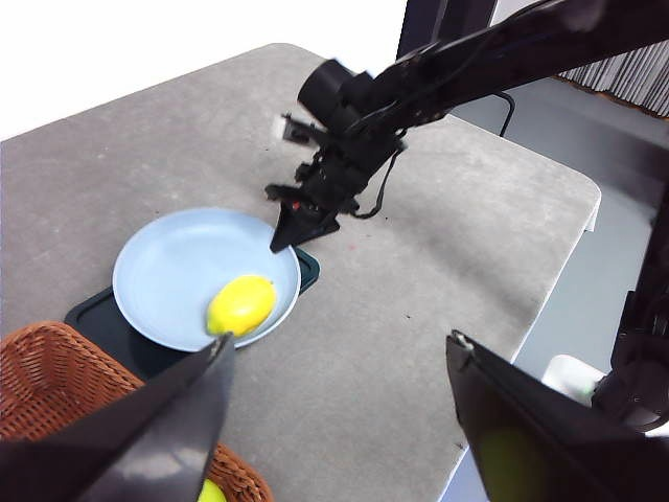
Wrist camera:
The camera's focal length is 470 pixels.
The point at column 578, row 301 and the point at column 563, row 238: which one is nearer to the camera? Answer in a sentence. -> It's the point at column 563, row 238.
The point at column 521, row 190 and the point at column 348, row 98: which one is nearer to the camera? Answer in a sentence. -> It's the point at column 348, row 98.
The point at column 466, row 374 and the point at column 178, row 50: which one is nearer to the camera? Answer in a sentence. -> It's the point at column 466, row 374.
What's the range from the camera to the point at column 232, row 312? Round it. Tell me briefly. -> Close to 50 centimeters.
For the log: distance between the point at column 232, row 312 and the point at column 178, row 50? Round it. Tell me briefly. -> Just about 63 centimeters.
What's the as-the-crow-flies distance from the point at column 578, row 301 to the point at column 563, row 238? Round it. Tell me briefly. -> Roughly 128 centimeters in a straight line.
